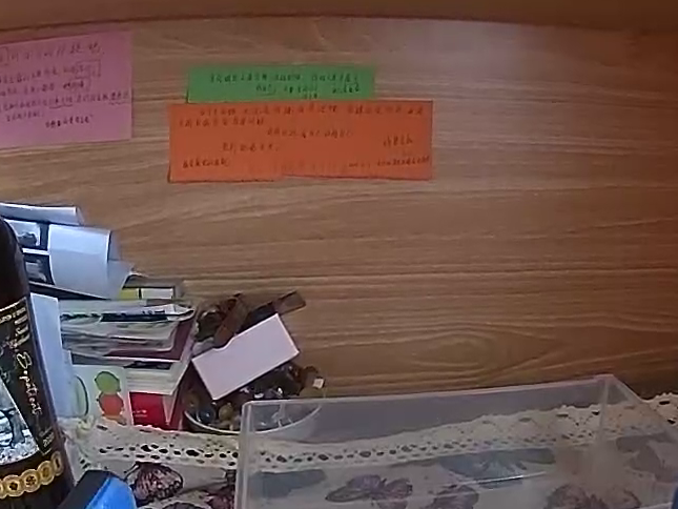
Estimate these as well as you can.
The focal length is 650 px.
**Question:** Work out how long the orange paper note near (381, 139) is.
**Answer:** Around 21 cm.

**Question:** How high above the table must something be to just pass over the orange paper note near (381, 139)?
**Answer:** Around 23 cm.

